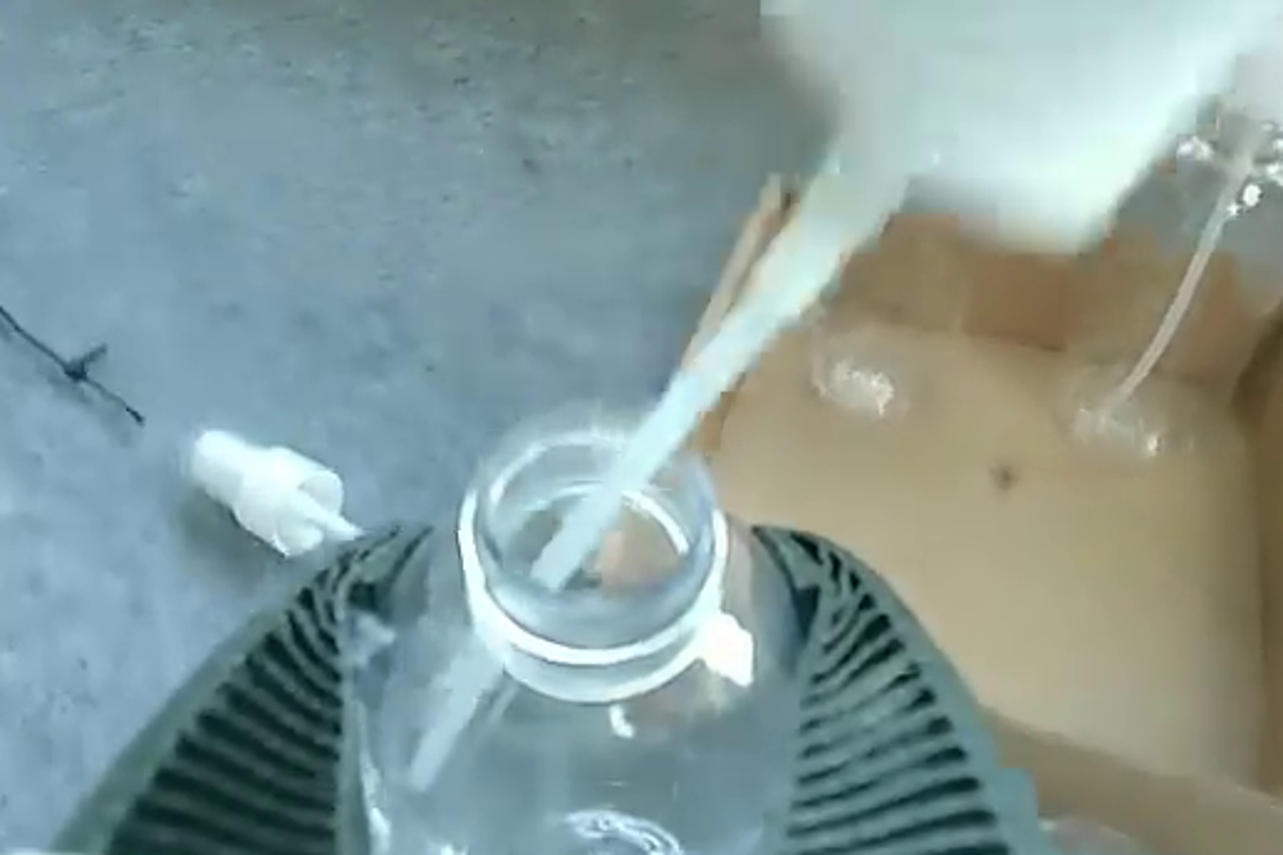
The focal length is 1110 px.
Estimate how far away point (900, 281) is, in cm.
32.8
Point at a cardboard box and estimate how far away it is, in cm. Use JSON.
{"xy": [1165, 628], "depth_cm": 26.6}
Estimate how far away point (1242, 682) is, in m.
0.26
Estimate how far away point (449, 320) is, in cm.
34.6
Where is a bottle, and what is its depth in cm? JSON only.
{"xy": [610, 791], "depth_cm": 10.1}
